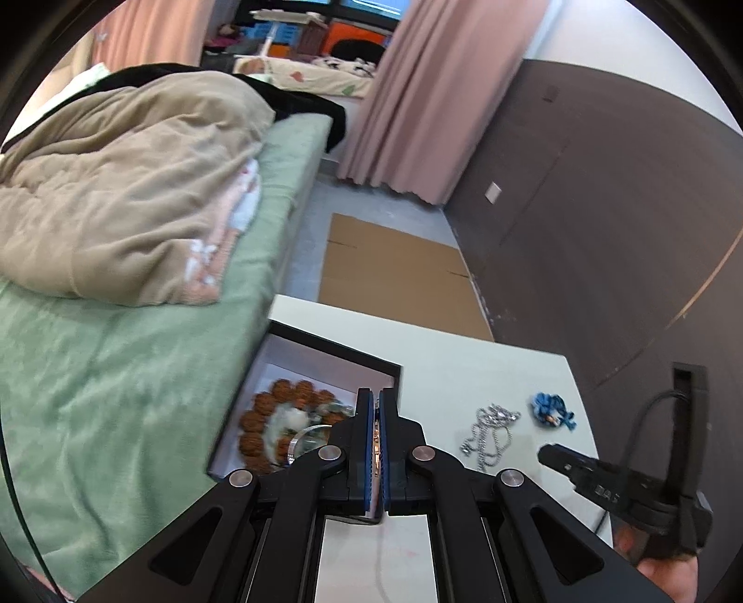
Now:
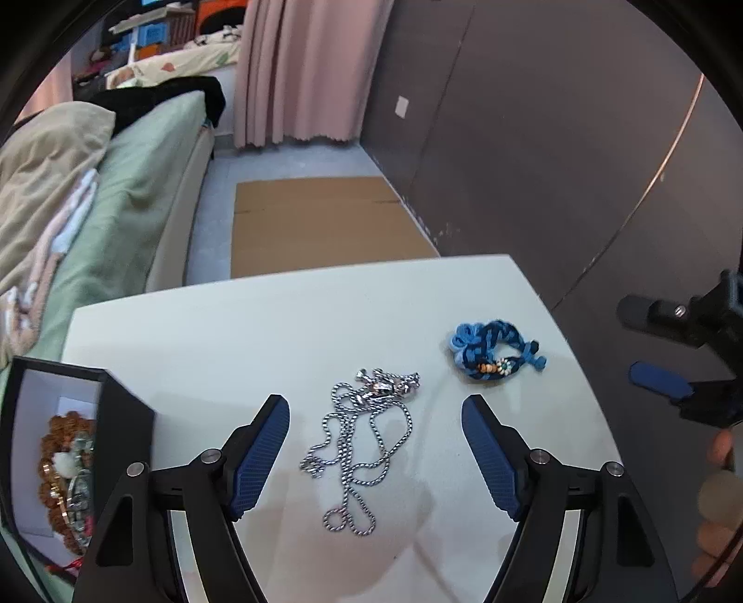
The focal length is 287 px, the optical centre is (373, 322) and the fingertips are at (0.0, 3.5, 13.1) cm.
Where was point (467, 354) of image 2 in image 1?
[542, 409]
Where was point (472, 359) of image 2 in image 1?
[544, 412]
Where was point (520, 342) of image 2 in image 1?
[564, 411]
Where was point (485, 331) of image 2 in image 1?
[551, 399]
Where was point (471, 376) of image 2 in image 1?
[541, 421]
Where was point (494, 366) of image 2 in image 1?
[553, 419]
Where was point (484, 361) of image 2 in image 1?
[549, 415]
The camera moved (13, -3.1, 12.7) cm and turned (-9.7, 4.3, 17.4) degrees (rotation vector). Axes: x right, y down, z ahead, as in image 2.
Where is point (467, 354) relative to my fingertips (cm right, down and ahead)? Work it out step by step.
Match in image 1: (542, 409)
Lens distortion: too large to triangulate
Estimated depth ≈ 18.7 cm
Right of the camera ≈ 6.4 cm
Down from the camera ≈ 2.1 cm
Offset = (right, down, depth) - fingertips = (6.4, 2.1, 18.7) - (0.0, 3.5, 13.1) = (6.4, -1.4, 5.6) cm
Is that point where the fingertips would close? no
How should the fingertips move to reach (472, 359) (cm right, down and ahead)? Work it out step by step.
Match in image 1: (544, 412)
Lens distortion: too large to triangulate
Estimated depth ≈ 18.3 cm
Right of the camera ≈ 6.6 cm
Down from the camera ≈ 2.5 cm
Offset = (right, down, depth) - fingertips = (6.6, 2.5, 18.3) - (0.0, 3.5, 13.1) = (6.6, -1.0, 5.2) cm
Is that point where the fingertips would close? no
